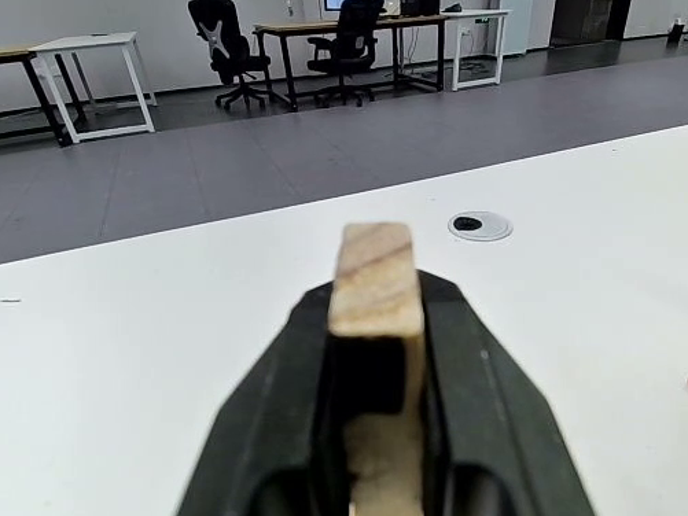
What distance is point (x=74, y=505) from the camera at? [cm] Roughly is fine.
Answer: Roughly 19 centimetres
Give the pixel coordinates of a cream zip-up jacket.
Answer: Cream zip-up jacket not visible
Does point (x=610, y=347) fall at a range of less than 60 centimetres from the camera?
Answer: Yes
